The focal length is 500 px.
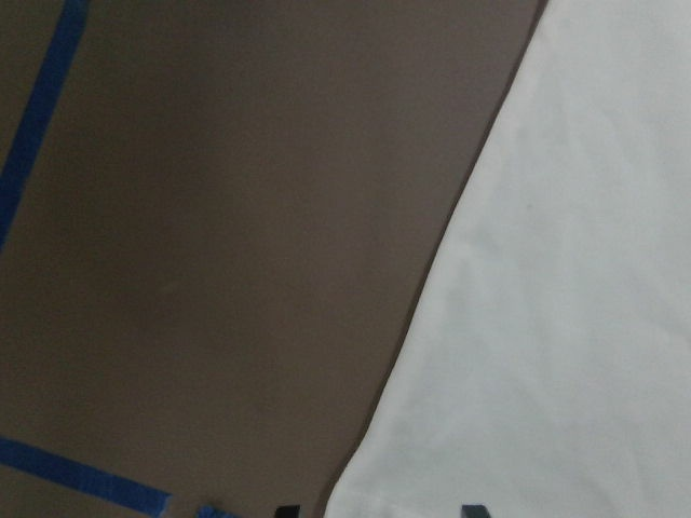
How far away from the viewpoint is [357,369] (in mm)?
187

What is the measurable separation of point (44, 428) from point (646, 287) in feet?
0.751

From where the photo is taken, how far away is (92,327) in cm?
18.4

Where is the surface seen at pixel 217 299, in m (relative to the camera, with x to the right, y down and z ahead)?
(-0.047, 0.014, 0.185)

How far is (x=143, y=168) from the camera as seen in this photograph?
184 mm

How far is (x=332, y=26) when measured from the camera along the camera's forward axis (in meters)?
0.186

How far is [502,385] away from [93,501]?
0.515ft

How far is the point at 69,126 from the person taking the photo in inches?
7.23

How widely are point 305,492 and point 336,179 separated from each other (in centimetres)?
11.7

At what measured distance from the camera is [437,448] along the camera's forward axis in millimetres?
186

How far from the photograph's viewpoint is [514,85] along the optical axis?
18.7cm

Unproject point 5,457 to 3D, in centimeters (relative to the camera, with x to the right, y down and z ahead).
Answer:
(-12.5, 7.2, 18.3)

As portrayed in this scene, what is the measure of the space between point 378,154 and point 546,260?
0.243 feet

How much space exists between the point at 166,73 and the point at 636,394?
212 mm

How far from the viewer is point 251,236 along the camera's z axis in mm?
185

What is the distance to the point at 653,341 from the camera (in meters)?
0.188

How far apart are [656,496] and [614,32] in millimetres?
176

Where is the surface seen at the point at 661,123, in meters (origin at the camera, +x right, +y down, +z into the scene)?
(0.118, -0.052, 0.188)
